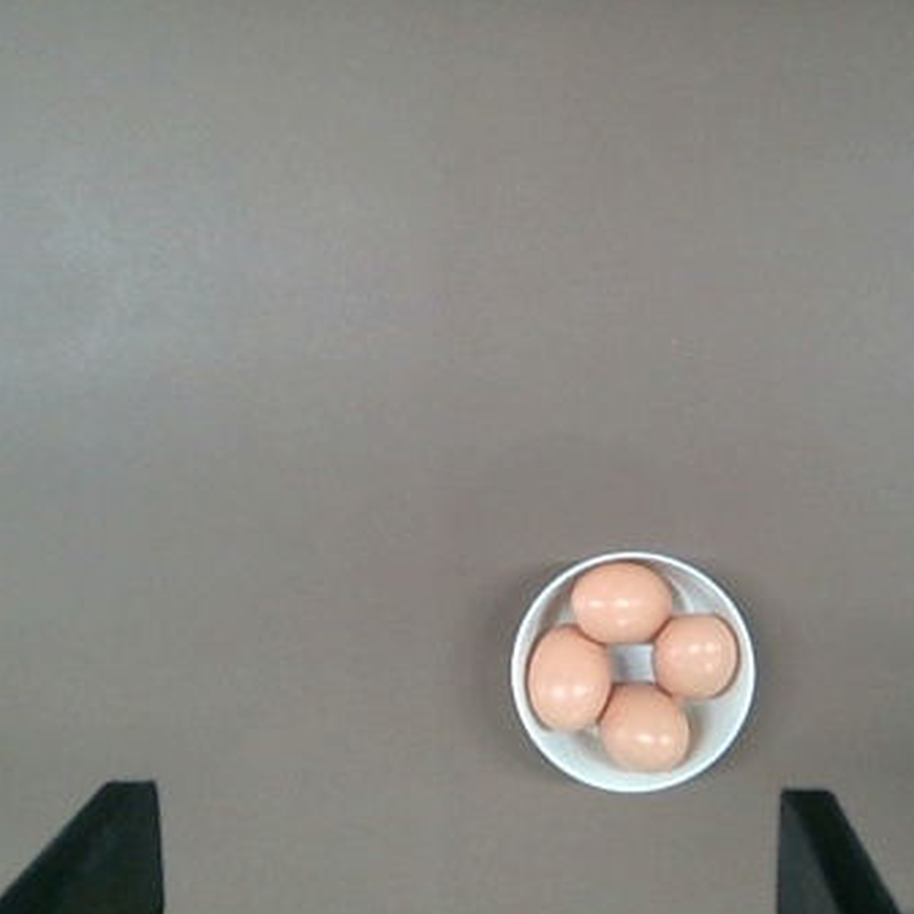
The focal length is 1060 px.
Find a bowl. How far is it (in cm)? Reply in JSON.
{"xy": [719, 716], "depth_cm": 52.9}
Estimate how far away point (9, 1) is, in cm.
56.6
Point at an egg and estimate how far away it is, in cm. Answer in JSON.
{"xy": [624, 599], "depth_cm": 52.0}
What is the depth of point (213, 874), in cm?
57.5
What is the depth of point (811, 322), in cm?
56.2
